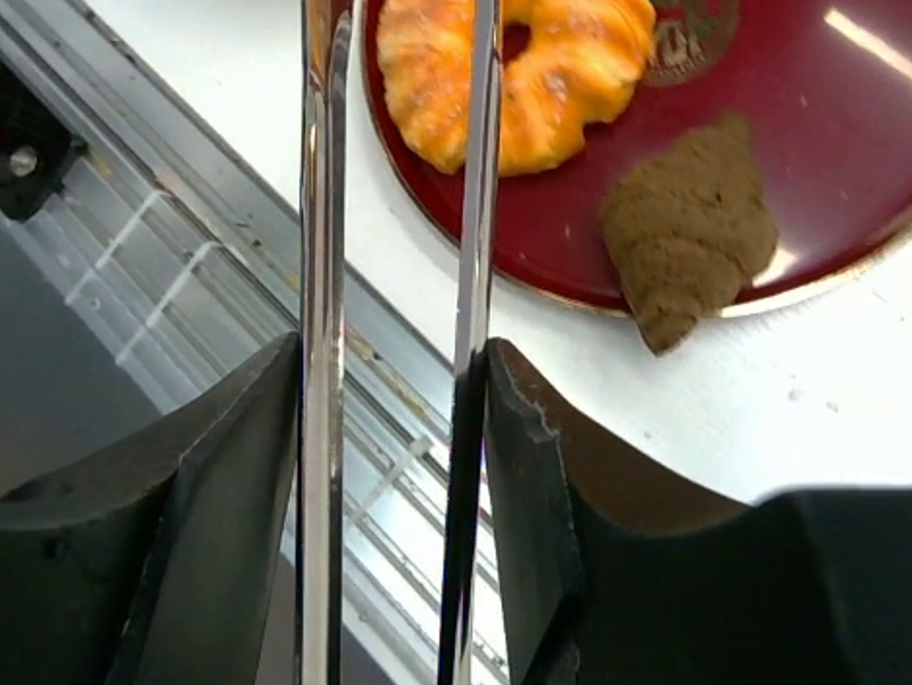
the chunk side relative to gripper (left/right): right
forward distance from the jaw tips along the approach axis to the plate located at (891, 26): 22.2 centimetres
left or right from the jaws to the plate: right
fingertips to the chunk along approach axis: 12.9 centimetres
